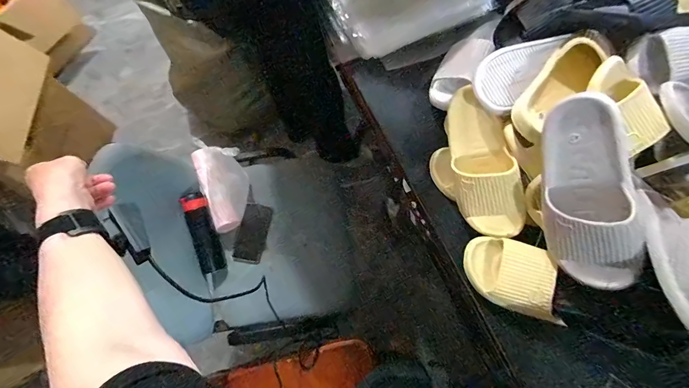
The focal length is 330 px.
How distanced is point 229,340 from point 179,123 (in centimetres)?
128.3

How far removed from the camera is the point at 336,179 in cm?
90.3

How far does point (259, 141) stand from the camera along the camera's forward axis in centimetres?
95.4

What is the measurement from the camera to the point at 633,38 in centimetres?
50.0

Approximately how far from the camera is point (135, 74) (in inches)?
71.50

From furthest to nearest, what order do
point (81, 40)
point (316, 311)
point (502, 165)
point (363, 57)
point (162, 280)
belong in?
point (81, 40), point (316, 311), point (162, 280), point (363, 57), point (502, 165)

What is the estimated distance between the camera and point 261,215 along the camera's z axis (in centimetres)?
96.5

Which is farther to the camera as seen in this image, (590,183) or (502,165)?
(502,165)

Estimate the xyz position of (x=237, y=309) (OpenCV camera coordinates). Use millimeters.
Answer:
(-290, 313, 901)

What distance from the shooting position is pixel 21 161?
45.34 inches

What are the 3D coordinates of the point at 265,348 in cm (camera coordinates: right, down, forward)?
(-21.1, 41.1, 88.7)

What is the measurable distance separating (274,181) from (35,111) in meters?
1.011

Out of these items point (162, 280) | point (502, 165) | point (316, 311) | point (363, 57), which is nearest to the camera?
point (502, 165)

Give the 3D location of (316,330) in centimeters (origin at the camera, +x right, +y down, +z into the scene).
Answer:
(-7.6, 37.6, 91.2)

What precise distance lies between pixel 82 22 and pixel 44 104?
0.848 meters

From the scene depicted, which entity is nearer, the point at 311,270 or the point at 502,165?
the point at 502,165

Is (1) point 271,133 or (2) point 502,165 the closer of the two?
(2) point 502,165

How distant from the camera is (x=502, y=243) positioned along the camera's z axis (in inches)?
22.32

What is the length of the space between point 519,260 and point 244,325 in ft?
2.306

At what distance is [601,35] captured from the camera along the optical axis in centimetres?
53.0

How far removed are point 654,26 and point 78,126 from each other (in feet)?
5.990

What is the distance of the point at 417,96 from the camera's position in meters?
0.730

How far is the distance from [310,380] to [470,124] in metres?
0.734
